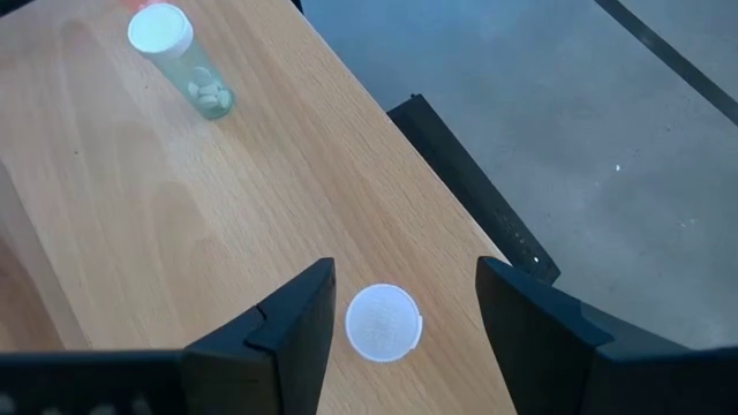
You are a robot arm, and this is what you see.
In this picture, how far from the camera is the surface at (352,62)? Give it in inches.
54
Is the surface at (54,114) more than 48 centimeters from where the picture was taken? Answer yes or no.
No.
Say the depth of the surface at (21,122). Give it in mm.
221
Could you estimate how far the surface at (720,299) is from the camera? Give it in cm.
111
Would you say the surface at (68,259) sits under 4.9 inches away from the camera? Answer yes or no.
No.
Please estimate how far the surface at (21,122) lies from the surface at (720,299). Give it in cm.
156
